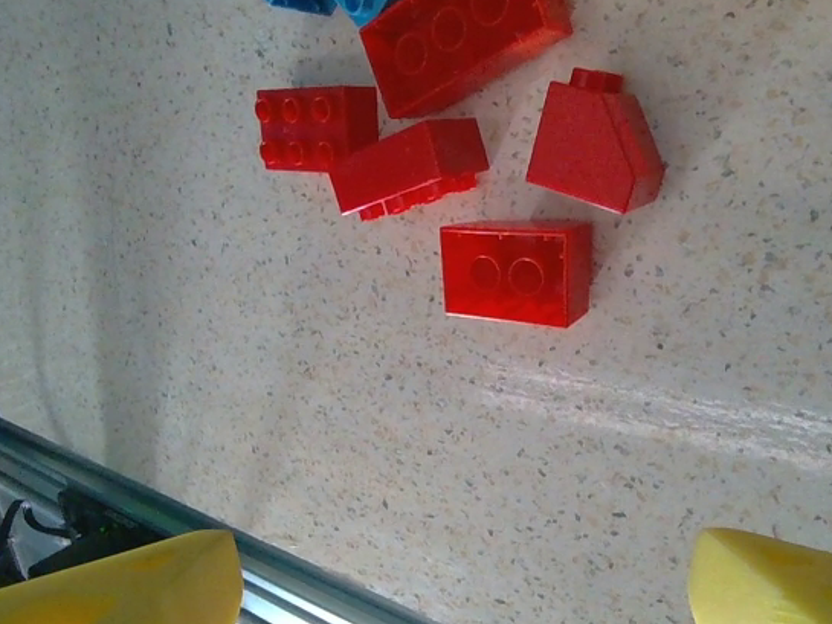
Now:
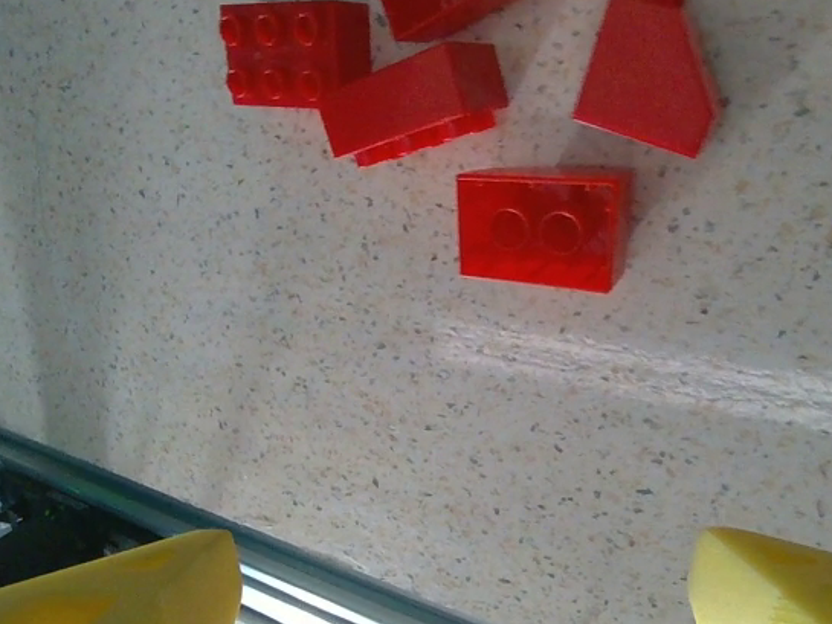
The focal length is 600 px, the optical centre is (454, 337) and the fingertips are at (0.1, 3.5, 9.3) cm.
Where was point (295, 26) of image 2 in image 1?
[313, 107]
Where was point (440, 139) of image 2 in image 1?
[427, 198]
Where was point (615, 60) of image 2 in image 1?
[557, 134]
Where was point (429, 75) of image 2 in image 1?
[414, 146]
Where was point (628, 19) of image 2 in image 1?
[565, 102]
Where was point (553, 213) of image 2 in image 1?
[519, 259]
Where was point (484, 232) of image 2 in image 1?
[465, 276]
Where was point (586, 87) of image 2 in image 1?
[534, 156]
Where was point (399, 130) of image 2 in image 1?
[392, 191]
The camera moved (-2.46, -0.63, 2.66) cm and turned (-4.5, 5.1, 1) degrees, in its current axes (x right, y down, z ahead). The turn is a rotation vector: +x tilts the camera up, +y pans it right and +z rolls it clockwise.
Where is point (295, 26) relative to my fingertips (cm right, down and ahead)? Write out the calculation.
In image 1: (313, 107)
Lens distortion: small
Corrected for the turn = (313, 107) rotated by (4.5, -5.1, -1) degrees = (245, 47)
Disparity in x = 245 − 295 = -50 px
Pixels from centre = 245 − 454 = -209 px
Depth = (focal length × move right − pixels from centre × move ahead) ÷ disparity = (600 × (-2.46) − (-209) × 2.66) ÷ (-50) = (-1476 − (-555.94)) ÷ (-50) = -920.06 ÷ (-50) = 18.4 cm
Right of the camera = (x − centre x) × depth ÷ focal length = (295 − 454) × 18.4 ÷ 600 = -4.9 cm
Down from the camera = (y − centre y) × depth ÷ focal length = (26 − 337) × 18.4 ÷ 600 = -9.5 cm
Offset = (right, down, depth) − fingertips = (-4.9, -9.5, 18.4) − (0.1, 3.5, 9.3) = (-5.0, -13.0, 9.1) cm
Between the fingers? no
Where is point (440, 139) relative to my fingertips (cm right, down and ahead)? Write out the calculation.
In image 1: (427, 198)
Lens distortion: small
Corrected for the turn = (427, 198) rotated by (4.5, -5.1, -1) degrees = (369, 147)
Disparity in x = 369 − 440 = -71 px
Pixels from centre = 369 − 454 = -85 px
Depth = (focal length × move right − pixels from centre × move ahead) ÷ disparity = (600 × (-2.46) − (-85) × 2.66) ÷ (-71) = (-1476 − (-226.1)) ÷ (-71) = -1249.9 ÷ (-71) = 17.6 cm
Right of the camera = (x − centre x) × depth ÷ focal length = (440 − 454) × 17.6 ÷ 600 = -0.4 cm
Down from the camera = (y − centre y) × depth ÷ focal length = (139 − 337) × 17.6 ÷ 600 = -5.8 cm
Offset = (right, down, depth) − fingertips = (-0.4, -5.8, 17.6) − (0.1, 3.5, 9.3) = (-0.5, -9.3, 8.3) cm
Between the fingers? no
